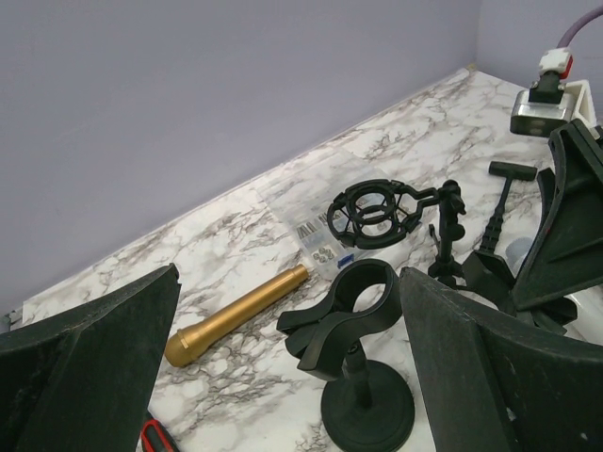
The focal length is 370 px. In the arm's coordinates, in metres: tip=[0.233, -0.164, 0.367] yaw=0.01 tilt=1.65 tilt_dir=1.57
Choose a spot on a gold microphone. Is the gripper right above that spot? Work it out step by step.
Gold microphone: at (191, 341)
Going straight down, the gripper lands: below the picture
Error right in the picture ≈ -0.216 m
Error up in the picture ≈ 0.152 m
Picture right, in the arm's axes = (cos(yaw), sin(yaw)) = (cos(0.01), sin(0.01)) = (1.000, 0.010)
Picture up, in the arm's axes = (-sin(yaw), cos(yaw)) = (-0.010, 1.000)
Move = error right · picture right + error up · picture up = -0.216 · (1.000, 0.010) + 0.152 · (-0.010, 1.000) = (-0.218, 0.150) m
Goal = tip + move = (0.233, -0.164) + (-0.218, 0.150) = (0.015, -0.014) m
Distance to move = √((-0.218)² + 0.150²) = 0.265 m
Lined up (within 0.02 m)? 0.265 ≥ 0.02, so no
